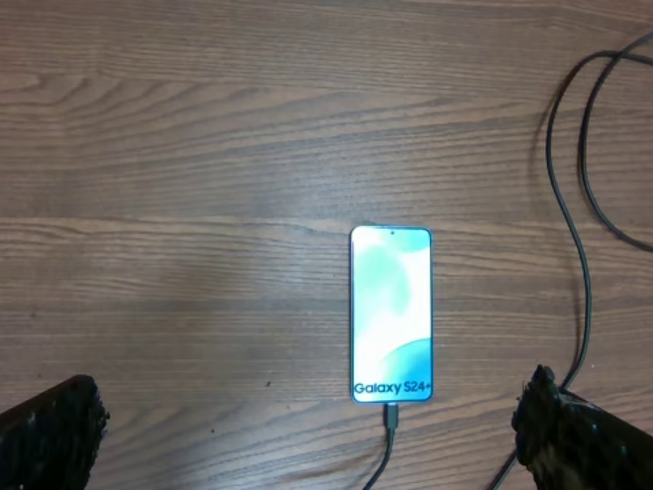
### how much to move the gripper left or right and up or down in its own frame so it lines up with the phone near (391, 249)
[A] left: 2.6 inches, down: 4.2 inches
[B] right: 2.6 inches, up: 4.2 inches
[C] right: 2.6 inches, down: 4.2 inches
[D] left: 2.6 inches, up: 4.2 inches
[C] right: 2.6 inches, down: 4.2 inches

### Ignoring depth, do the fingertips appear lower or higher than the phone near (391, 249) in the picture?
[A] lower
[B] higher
[A] lower

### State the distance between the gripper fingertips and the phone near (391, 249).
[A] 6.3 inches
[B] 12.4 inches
[B] 12.4 inches

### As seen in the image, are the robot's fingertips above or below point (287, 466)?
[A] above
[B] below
[A] above

